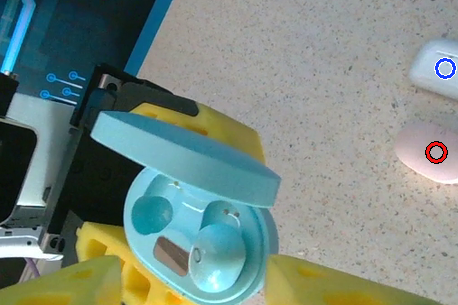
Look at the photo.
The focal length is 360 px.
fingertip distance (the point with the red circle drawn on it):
10.8 inches
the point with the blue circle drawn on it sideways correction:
right: 8.4 inches
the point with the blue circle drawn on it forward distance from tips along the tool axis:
8.7 inches
